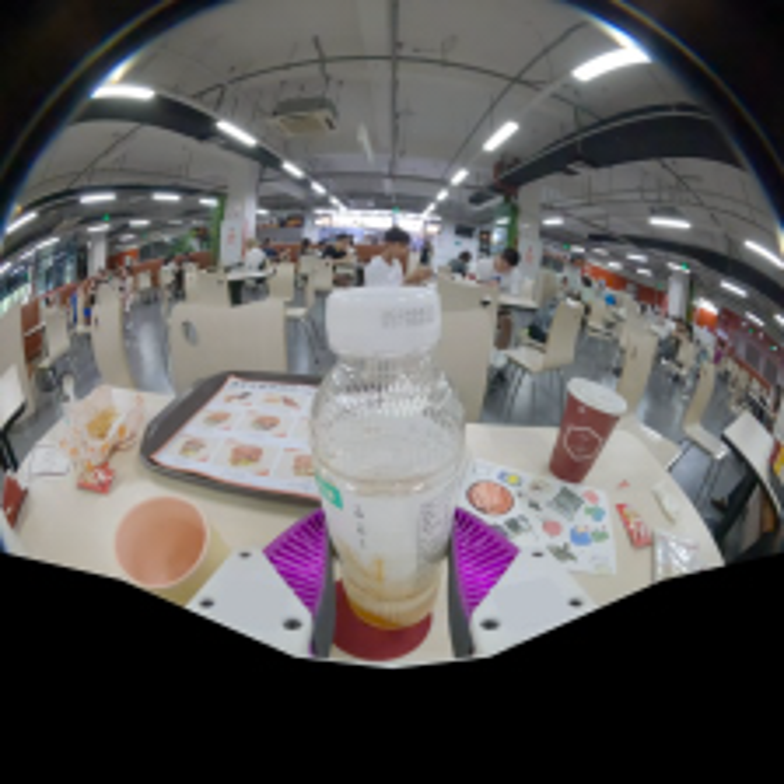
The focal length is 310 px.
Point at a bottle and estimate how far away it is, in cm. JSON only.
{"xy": [386, 428], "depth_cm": 8.3}
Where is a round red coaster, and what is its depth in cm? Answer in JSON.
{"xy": [351, 635], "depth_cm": 17.4}
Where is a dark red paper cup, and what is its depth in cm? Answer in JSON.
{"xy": [593, 411], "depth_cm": 30.8}
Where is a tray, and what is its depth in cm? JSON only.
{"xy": [176, 411], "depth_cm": 38.3}
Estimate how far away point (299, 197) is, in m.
6.339
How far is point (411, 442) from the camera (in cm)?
8.4
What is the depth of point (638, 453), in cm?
41.7
